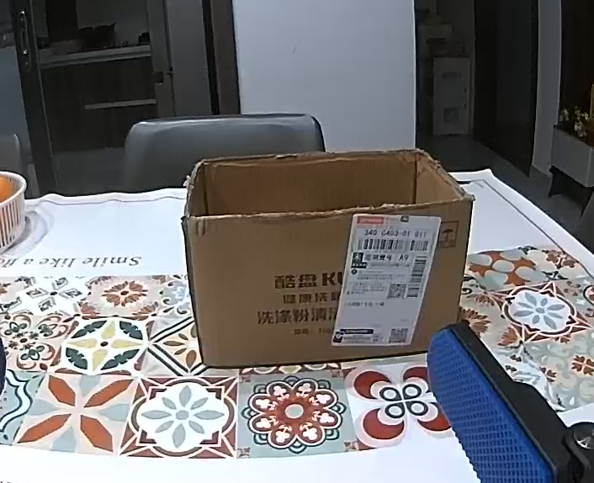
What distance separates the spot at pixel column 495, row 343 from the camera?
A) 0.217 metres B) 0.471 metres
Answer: B
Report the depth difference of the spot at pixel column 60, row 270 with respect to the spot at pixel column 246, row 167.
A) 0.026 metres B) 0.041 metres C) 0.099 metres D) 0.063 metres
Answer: C
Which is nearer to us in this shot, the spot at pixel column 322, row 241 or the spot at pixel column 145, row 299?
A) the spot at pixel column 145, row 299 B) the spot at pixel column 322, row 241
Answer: B
